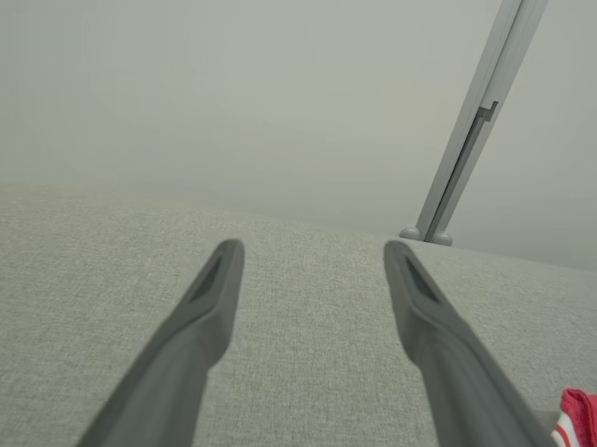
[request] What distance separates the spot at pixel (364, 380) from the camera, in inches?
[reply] Its depth is about 8.9 inches.
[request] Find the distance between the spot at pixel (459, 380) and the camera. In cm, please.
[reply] That's 6.3 centimeters.
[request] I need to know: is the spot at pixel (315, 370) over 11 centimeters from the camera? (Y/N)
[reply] Y
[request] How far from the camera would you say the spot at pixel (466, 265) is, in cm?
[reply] 37.9 centimeters or so.
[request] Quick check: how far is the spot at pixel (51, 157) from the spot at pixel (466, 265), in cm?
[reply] ~72.2 centimeters
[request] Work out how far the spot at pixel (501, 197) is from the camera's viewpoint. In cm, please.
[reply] I'd say 68.8 centimeters.
